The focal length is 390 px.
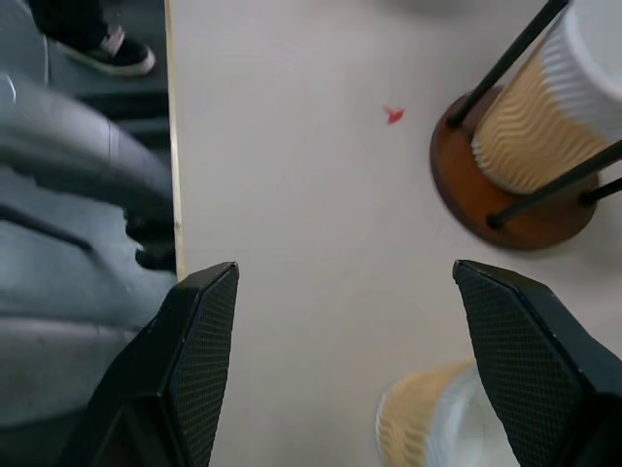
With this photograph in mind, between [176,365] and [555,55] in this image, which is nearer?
[176,365]

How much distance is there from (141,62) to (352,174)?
1.077 metres

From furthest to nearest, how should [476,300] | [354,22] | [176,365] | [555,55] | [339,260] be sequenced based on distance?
1. [354,22]
2. [339,260]
3. [555,55]
4. [476,300]
5. [176,365]

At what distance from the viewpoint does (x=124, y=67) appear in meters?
1.063

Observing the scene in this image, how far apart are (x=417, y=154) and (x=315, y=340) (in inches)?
4.99

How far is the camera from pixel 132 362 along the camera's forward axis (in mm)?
63

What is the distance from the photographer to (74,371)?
34.5 cm

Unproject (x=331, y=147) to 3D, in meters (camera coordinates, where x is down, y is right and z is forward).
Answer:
(-0.051, 0.015, 0.228)

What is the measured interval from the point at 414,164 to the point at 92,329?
354 millimetres

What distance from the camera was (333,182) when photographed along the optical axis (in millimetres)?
222

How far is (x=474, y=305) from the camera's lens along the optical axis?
3.69 inches

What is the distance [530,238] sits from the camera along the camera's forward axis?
8.46 inches

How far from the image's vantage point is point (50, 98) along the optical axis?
366mm

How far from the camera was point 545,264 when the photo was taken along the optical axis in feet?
0.734

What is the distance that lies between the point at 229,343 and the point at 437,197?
6.74 inches

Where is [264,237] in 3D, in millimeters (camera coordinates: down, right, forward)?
(2, -22, 208)

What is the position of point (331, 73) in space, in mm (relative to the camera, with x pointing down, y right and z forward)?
(-101, 16, 243)

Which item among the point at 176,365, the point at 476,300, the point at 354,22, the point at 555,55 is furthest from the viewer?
the point at 354,22

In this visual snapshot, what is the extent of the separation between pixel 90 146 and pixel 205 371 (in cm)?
40.6

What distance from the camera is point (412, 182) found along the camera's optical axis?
228 millimetres

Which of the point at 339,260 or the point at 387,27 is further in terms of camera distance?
the point at 387,27

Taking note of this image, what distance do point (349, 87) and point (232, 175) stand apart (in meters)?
0.094

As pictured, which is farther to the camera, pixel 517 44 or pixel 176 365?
pixel 517 44
